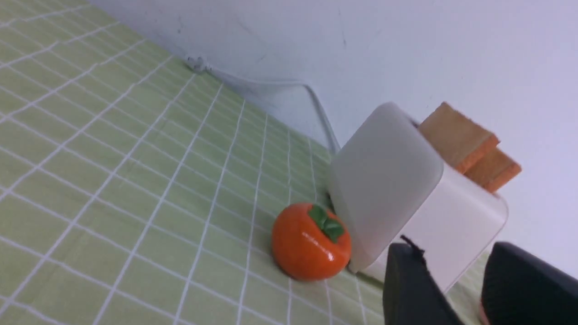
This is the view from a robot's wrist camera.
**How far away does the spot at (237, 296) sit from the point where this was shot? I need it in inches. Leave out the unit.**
13.6

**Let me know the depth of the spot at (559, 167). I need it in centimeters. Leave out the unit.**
86.8

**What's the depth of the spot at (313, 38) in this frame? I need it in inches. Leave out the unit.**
29.5

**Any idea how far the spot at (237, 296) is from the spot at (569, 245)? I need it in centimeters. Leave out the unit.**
93.9

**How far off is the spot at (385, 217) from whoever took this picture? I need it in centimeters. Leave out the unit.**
46.0

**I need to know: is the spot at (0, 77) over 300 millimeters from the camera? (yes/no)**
Yes

